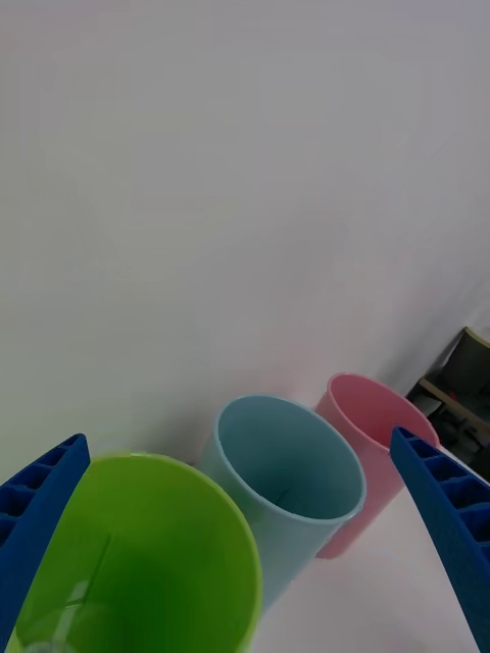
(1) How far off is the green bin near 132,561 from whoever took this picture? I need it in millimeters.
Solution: 379 millimeters
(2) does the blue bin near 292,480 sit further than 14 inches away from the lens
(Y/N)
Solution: Y
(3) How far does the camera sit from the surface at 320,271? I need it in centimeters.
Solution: 56.4 centimeters
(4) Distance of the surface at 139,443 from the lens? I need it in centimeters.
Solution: 49.6 centimeters
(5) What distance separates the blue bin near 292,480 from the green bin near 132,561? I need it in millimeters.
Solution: 204 millimeters
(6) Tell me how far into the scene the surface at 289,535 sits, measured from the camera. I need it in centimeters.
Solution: 34.0 centimeters
